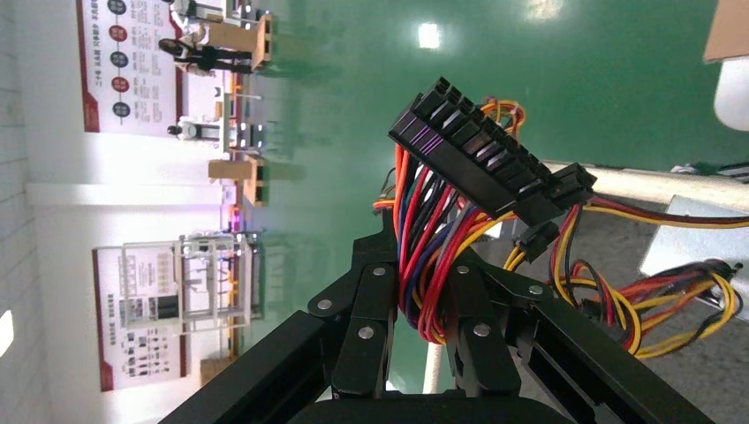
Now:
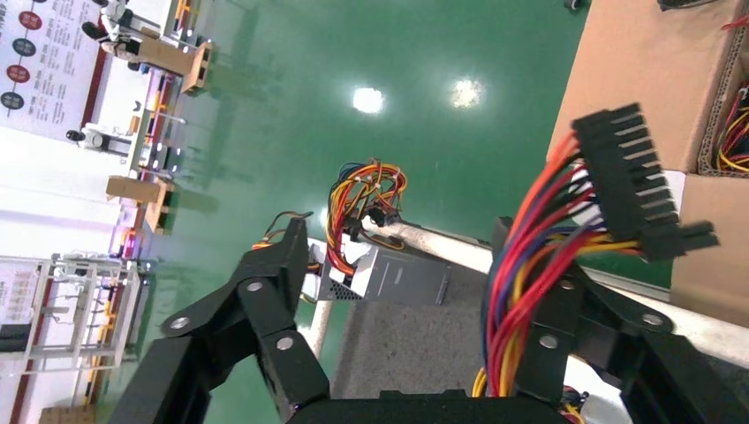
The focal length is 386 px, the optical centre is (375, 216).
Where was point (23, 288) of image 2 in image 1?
[164, 267]
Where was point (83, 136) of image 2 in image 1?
[180, 129]
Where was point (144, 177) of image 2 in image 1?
[235, 156]
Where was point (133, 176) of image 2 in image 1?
[226, 157]
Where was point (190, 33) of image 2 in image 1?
[248, 8]
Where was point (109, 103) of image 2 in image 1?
[195, 94]
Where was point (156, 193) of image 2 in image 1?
[249, 170]
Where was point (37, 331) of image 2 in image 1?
[183, 300]
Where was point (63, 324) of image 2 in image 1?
[200, 293]
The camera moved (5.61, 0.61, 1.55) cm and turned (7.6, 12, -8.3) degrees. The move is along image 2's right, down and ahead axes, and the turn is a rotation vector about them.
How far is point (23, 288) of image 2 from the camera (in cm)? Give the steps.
Same point in image 1: (164, 267)
Lens distortion: small
With the camera's turn undone = (164, 267) rotated by (-7.6, -12, 8.3) degrees = (26, 289)
Parallax in x = 26 - 23 = 3 px, too small to triangulate
Depth by eye ≈ 558.4 cm
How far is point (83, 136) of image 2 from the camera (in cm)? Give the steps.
Same point in image 1: (180, 129)
Lens distortion: small
With the camera's turn undone = (180, 129) rotated by (-7.6, -12, 8.3) degrees = (86, 137)
Parallax in x = 86 - 83 = 3 px, too small to triangulate
Depth by eye ≈ 583.6 cm
